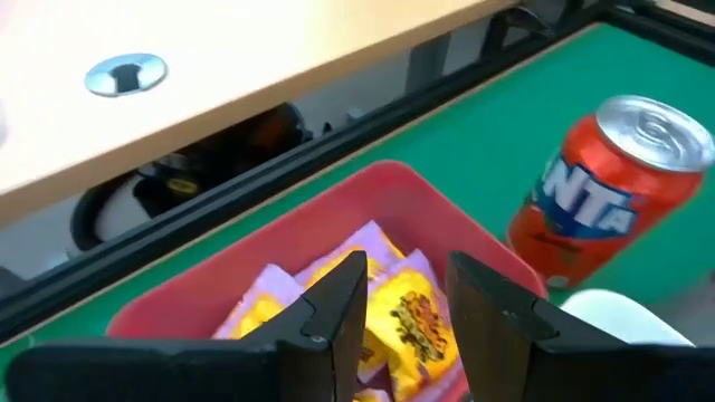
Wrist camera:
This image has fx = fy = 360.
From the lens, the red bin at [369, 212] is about 0.256m away.
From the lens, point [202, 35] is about 0.406m away.
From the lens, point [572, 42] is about 0.481m away.
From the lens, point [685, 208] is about 0.311m away.
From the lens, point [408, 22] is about 0.450m away.
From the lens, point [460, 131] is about 0.361m away.
